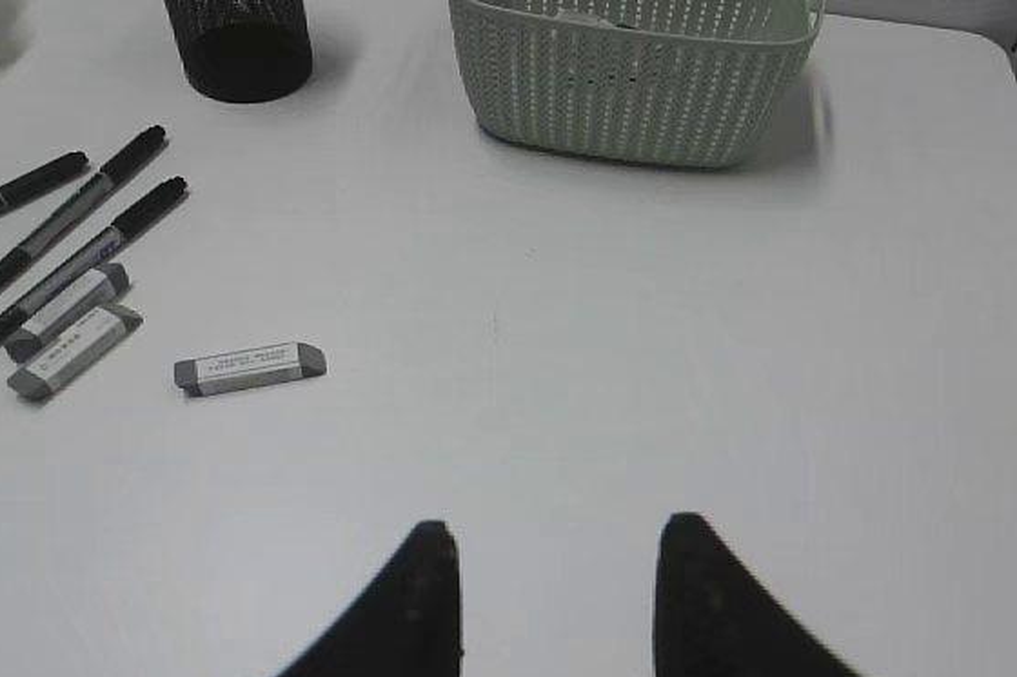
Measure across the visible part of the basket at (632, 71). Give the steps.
Actual span ≈ 17.4 cm
Edge pixels: (464, 85), (792, 85)
Apparent span = 792 − 464 = 328 px
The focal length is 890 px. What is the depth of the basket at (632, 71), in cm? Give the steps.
Depth = focal length × actual span ÷ apparent span = 890 × 17.4 ÷ 328 = 47.2 cm
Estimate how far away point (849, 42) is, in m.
0.602
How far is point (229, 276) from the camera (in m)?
0.429
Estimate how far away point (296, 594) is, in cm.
33.5
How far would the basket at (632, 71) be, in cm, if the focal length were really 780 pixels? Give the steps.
Depth = focal length × actual span ÷ apparent span = 780 × 17.4 ÷ 328 = 41.4 cm
